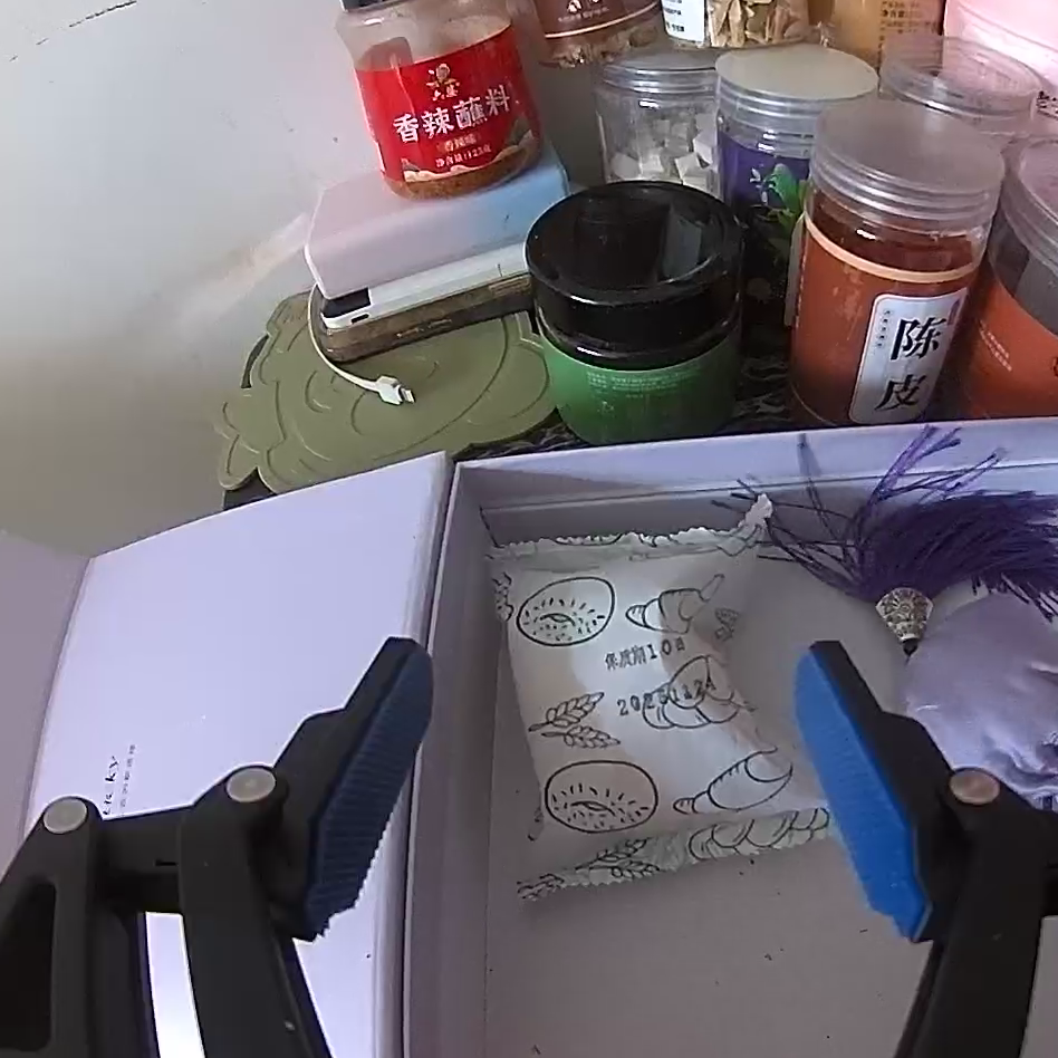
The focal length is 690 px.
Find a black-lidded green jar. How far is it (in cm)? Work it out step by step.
Location: (634, 267)
Edges: (537, 320), (740, 301)
Span in pixels = √((740 − 537)² + (320 − 301)²) = 204 px
Actual span ≈ 6.7 cm
Distance from the camera = focal length × actual span ÷ span in pixels = 690 × 6.7 ÷ 204 = 22.7 cm
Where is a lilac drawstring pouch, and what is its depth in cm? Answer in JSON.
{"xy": [1000, 690], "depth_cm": 15.8}
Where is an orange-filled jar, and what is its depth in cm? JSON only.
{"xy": [901, 202], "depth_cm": 16.9}
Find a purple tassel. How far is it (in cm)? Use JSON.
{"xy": [932, 534], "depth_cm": 21.0}
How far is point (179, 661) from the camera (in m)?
0.19
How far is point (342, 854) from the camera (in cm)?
7.0
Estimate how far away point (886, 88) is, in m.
0.20
